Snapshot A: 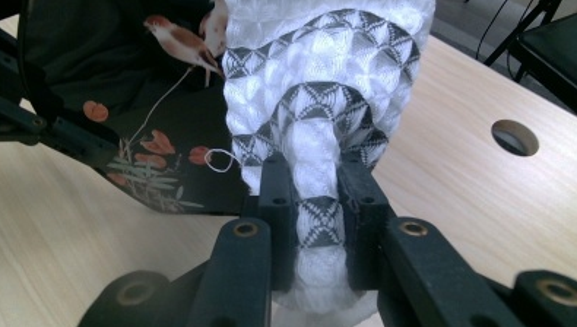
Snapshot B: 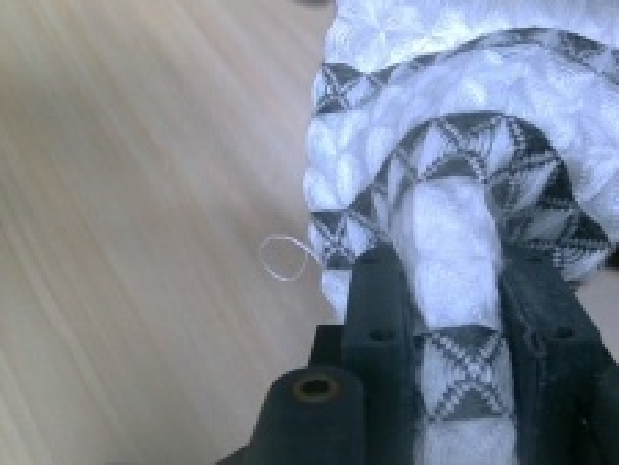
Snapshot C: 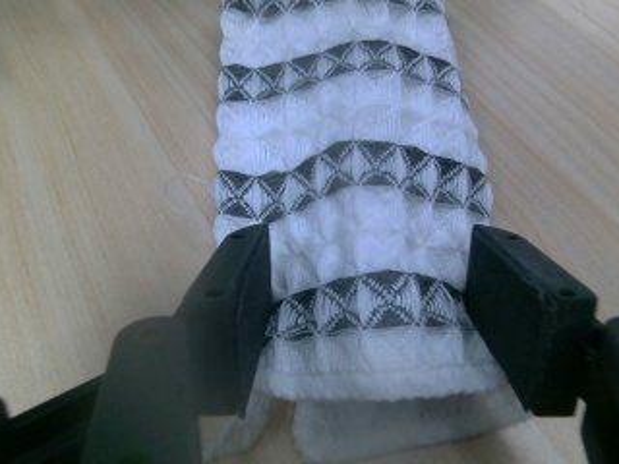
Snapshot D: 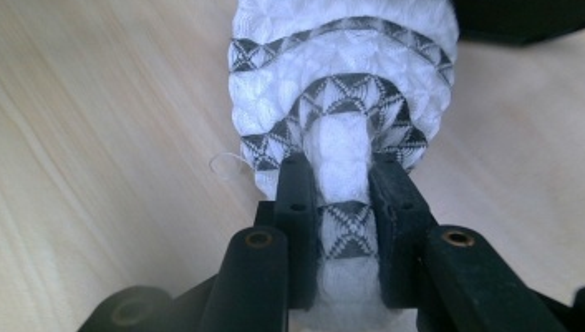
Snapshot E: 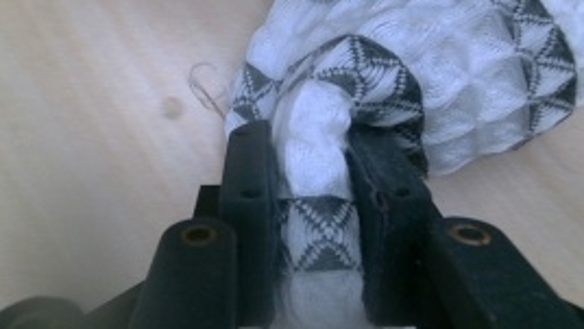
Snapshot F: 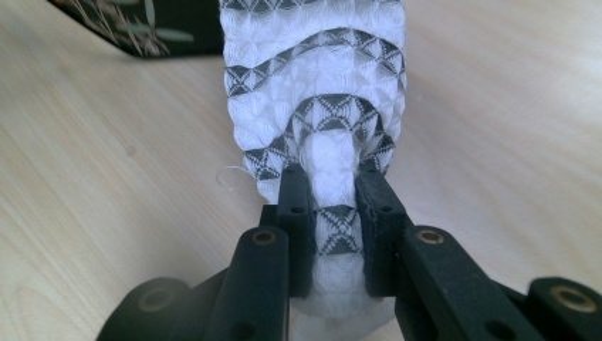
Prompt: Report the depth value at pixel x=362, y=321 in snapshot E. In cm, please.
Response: 7.9 cm.

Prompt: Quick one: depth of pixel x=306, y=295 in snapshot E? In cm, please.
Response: 7.5 cm.

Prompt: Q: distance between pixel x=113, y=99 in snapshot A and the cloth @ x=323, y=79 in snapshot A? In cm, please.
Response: 15.3 cm.

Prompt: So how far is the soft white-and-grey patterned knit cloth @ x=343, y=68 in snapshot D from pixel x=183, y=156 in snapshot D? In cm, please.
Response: 9.2 cm.

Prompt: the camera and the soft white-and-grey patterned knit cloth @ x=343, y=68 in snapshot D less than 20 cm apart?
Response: Yes.

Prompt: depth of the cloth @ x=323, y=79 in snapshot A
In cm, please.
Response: 9.4 cm.

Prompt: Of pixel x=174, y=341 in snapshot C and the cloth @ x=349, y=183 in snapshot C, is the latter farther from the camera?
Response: Yes.

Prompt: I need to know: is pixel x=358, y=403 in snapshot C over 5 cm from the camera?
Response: Yes.

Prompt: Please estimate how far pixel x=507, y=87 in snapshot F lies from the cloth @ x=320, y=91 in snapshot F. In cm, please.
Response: 13.1 cm.

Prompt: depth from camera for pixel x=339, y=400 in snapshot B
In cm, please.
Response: 6.7 cm.

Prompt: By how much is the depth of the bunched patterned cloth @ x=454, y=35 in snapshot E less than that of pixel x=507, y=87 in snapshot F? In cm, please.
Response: 8.9 cm.

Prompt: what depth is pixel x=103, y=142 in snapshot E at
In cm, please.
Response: 12.0 cm.

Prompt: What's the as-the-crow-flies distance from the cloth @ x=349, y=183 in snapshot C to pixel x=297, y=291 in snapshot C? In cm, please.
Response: 2.9 cm.

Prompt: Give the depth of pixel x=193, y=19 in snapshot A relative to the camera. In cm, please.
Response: 16.3 cm.

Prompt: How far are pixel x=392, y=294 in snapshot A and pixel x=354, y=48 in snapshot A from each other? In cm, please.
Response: 7.0 cm.

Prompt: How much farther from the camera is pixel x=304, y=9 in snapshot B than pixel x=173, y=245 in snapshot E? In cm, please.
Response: 21.8 cm.

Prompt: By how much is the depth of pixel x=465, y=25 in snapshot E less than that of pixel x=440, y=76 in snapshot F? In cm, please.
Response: 9.4 cm.

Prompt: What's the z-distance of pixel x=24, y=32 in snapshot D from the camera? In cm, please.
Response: 18.2 cm.

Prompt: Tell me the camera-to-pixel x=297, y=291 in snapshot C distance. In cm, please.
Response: 9.7 cm.

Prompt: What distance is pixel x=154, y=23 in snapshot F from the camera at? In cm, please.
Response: 17.0 cm.

